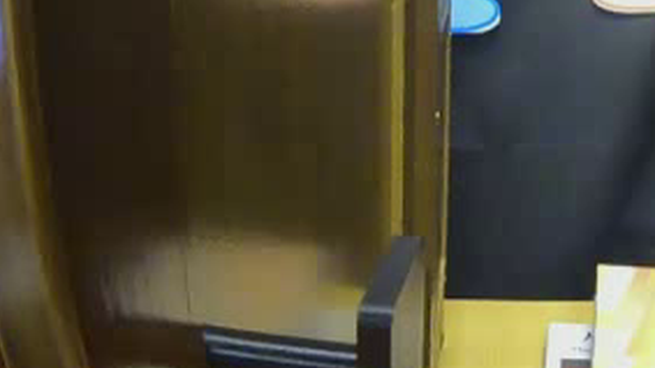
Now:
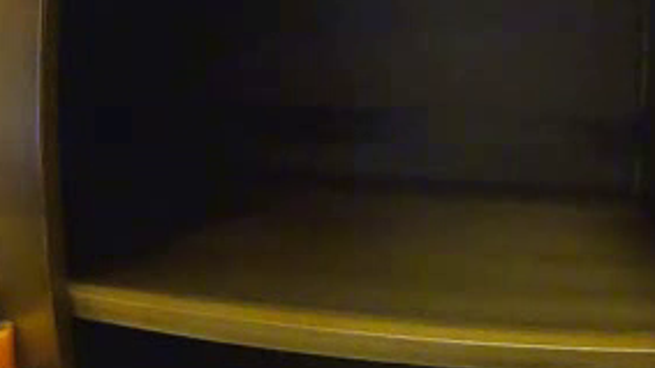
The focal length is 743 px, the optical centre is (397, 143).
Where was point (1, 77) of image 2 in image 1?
out of view
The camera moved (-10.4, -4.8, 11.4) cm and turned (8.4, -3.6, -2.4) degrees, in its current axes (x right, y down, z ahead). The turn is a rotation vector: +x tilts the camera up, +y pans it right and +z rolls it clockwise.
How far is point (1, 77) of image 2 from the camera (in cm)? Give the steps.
Same point in image 1: out of view, so can't triangulate
Depth by eye ≈ 26.0 cm
